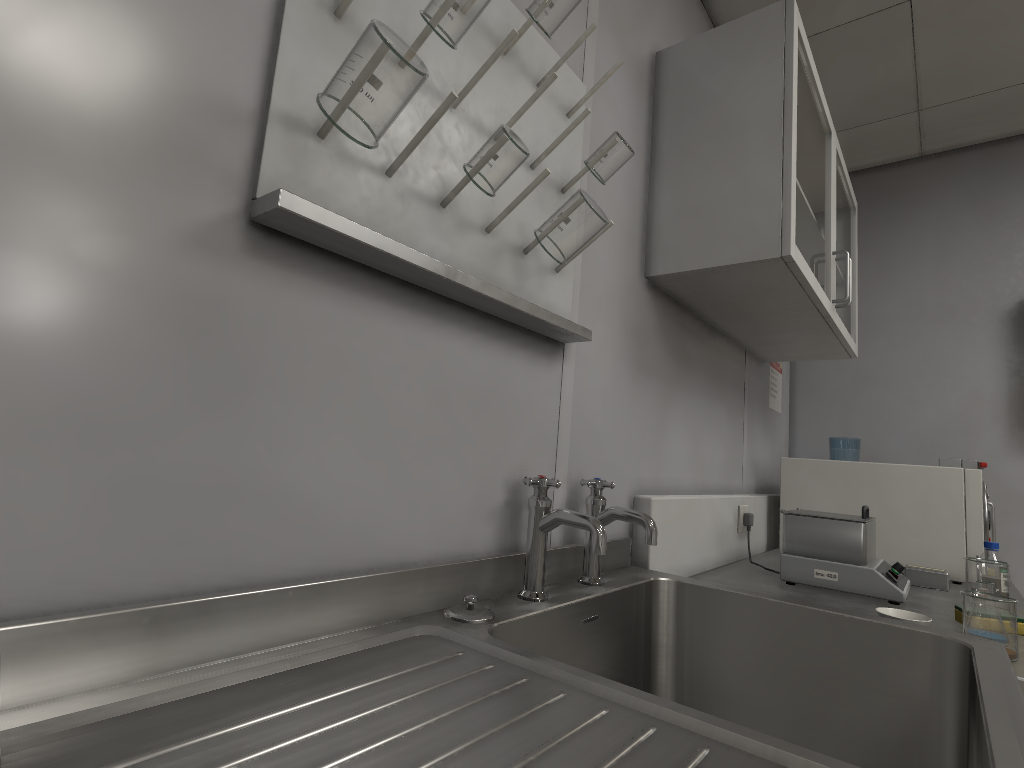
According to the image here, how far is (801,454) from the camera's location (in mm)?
2451

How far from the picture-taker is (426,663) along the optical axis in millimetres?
564

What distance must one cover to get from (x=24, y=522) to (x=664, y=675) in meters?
1.027

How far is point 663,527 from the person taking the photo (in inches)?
49.09

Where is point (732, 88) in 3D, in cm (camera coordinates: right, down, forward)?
(49.9, -66.8, 123.9)

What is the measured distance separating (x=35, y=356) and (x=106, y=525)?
0.148 metres

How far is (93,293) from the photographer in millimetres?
457

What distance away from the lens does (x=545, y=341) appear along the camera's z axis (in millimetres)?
977

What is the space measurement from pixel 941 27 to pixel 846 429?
1.463 m

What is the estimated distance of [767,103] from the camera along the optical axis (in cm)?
118.4

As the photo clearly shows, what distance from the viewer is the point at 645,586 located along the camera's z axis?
1051 mm

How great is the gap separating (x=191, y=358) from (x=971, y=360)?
8.696ft

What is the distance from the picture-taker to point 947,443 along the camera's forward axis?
214.4 centimetres

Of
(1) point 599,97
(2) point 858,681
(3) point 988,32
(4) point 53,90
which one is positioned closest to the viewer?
(4) point 53,90

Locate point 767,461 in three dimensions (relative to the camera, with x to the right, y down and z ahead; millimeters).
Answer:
(1020, 309, 2187)

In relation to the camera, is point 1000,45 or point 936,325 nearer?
point 1000,45

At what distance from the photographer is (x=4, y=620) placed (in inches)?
16.15

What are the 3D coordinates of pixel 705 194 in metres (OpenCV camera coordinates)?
(0.438, -0.429, 1.239)

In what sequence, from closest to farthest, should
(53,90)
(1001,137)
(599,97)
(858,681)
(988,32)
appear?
(53,90) < (858,681) < (599,97) < (988,32) < (1001,137)

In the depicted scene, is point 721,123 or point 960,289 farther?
point 960,289

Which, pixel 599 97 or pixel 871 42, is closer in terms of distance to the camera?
pixel 599 97

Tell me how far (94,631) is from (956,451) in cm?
265.9

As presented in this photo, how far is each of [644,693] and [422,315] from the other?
0.513m
